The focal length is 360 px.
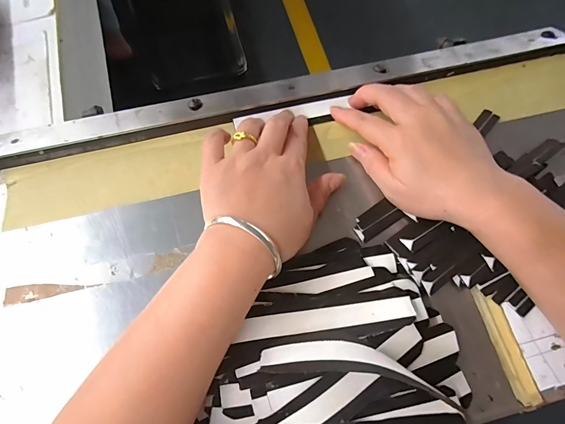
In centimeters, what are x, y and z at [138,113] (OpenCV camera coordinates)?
(-13.4, -9.2, 32.7)

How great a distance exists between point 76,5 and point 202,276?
0.63 meters

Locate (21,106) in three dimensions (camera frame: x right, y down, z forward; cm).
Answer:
(-34.5, -13.9, 46.4)

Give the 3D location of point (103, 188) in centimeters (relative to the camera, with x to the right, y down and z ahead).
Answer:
(-15.6, -2.1, 30.8)

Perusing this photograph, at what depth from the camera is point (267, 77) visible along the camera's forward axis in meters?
1.57

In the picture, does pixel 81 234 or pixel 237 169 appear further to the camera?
pixel 81 234

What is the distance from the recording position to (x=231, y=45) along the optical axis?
1.25 metres

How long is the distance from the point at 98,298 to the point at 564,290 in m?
0.33

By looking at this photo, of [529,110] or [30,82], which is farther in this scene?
[30,82]

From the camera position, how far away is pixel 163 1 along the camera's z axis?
97.3cm

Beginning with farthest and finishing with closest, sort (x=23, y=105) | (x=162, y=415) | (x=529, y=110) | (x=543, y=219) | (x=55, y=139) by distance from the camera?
(x=23, y=105)
(x=529, y=110)
(x=55, y=139)
(x=543, y=219)
(x=162, y=415)

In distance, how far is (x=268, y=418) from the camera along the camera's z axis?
236 millimetres

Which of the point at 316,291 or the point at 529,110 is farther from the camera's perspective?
the point at 529,110

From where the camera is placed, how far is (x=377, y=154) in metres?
0.30

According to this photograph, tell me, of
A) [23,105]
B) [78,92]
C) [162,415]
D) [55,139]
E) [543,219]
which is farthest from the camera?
[78,92]

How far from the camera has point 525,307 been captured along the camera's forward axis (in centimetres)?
27.5

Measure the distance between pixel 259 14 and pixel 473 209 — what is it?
151.8 cm

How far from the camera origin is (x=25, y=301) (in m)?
0.27

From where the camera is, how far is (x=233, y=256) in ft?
0.71

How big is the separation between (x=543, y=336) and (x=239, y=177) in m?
0.26

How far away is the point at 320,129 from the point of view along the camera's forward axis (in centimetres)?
33.0

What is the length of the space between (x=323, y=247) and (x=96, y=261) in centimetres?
18.3

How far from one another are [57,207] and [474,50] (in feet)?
1.38
